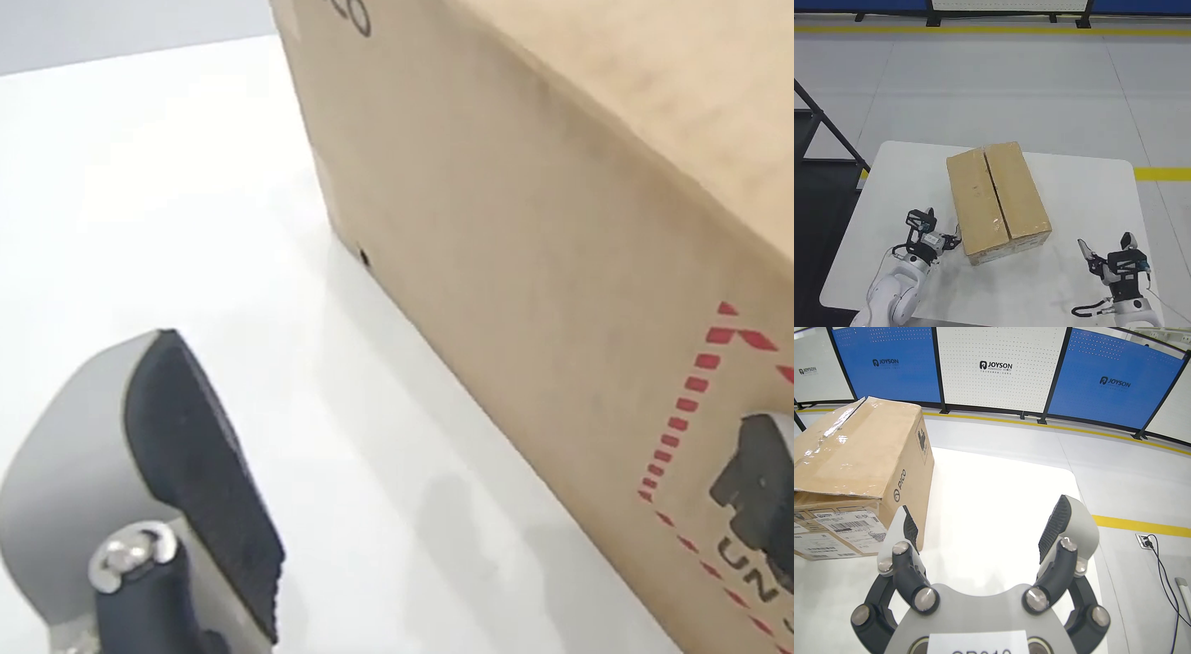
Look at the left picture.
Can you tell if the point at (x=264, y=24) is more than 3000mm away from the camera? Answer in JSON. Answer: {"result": false}
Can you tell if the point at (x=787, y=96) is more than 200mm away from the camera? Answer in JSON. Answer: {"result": false}
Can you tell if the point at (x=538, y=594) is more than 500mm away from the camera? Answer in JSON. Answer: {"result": false}
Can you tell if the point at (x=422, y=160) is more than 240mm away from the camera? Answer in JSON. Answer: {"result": false}
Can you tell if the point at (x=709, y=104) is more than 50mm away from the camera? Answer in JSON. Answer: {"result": true}
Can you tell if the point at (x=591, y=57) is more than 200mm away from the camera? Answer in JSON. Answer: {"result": false}
